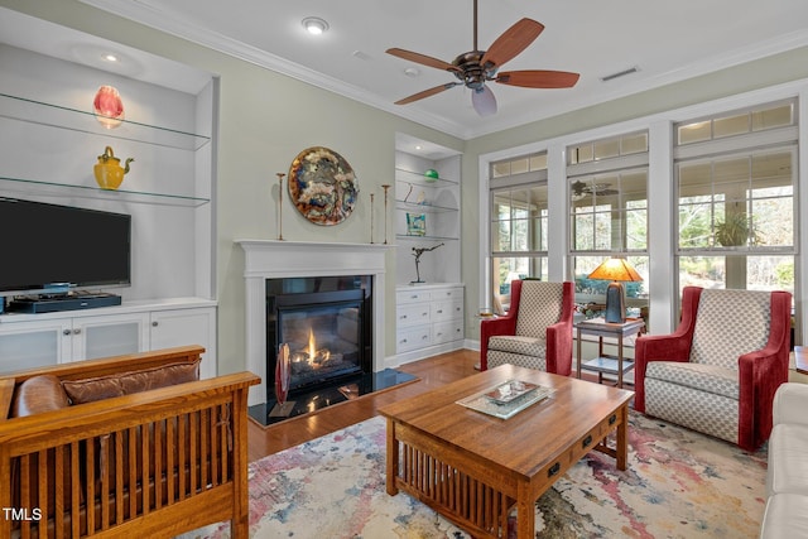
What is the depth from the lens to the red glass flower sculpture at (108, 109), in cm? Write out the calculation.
Edge pixels: (108, 85), (108, 128)
True size parallel to the image plane ~ 31.9 cm
Size in the image = 128 - 85 = 43 px
Focal length ~ 400 px
Depth = focal length * true size / size in the image = 400 * 31.9 / 43 = 296.7 cm
